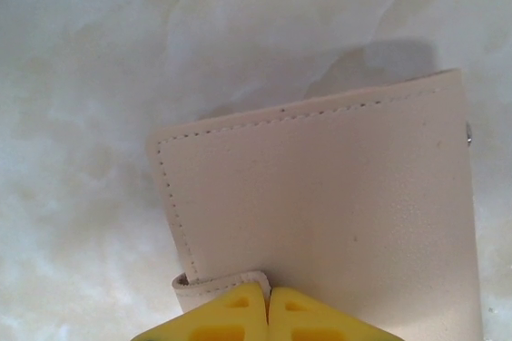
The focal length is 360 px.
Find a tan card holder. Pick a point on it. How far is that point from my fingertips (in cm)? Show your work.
Where the fingertips would meet: pixel (268, 305), depth ≈ 9.4 cm
Tan card holder: pixel (337, 195), depth ≈ 8.4 cm
Ahead = object depth - fingertip depth = 8.4 - 9.4 = -1.0 cm
Right of the fingertips ≈ 1.6 cm
Down from the fingertips ≈ -3.0 cm
Total distance = √(ahead² + right² + down²) = √((-1.0)² + 1.6² + (-3.0)²) = 3.5 cm
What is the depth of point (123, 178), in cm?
10.9
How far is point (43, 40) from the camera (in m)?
0.098
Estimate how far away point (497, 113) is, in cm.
8.9
